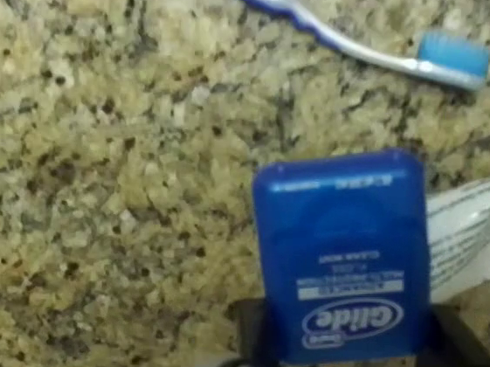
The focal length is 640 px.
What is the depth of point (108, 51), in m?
0.225
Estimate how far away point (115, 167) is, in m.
0.241
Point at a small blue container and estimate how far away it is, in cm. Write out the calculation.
Location: (339, 204)
Edge pixels: (335, 158), (355, 359)
Size in pixels = √((355 − 335)² + (359 − 158)²) = 202 px
True size ≈ 5.2 cm
Distance = focal length × true size ÷ size in pixels = 640 × 5.2 ÷ 202 = 16.5 cm
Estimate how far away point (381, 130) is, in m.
0.232
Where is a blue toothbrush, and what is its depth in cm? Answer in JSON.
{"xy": [452, 59], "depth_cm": 21.8}
